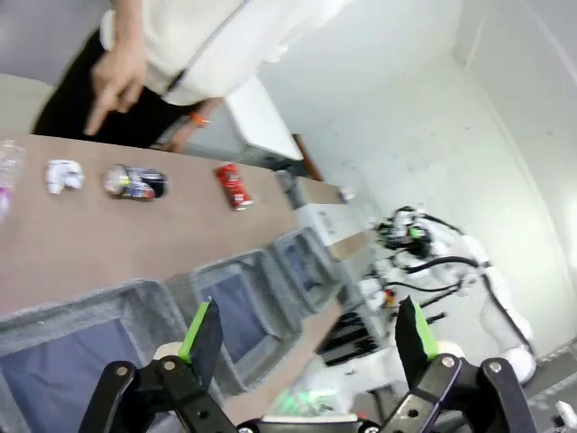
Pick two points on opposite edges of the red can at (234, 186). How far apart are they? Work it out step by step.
Actual size ≈ 12.8 cm
Opposite edges: (223, 165), (245, 207)
Size in pixels = sqrt((245 - 223)^2 + (207 - 165)^2) = 47 px
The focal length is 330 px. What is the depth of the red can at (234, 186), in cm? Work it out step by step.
Distance from the camera = focal length * actual size / size in pixels = 330 * 12.8 / 47 = 89.9 cm
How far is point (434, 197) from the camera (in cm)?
337.1
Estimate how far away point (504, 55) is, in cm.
211.2
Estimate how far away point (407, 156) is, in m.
3.463
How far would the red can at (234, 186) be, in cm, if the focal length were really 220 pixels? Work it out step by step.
Distance from the camera = focal length * actual size / size in pixels = 220 * 12.8 / 47 = 59.9 cm
